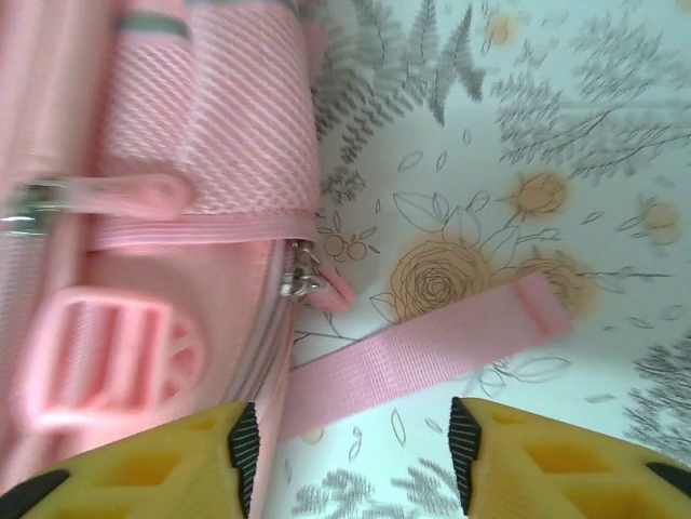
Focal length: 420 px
nearest to cam (the loose pink strap at (432, 346)|the pink plastic buckle at (104, 351)) = pink plastic buckle
camera range to pixel (489, 53) (inches) = 7.5
pixel (245, 310)-to-pixel (531, 135) depth gap (inches) = 2.0
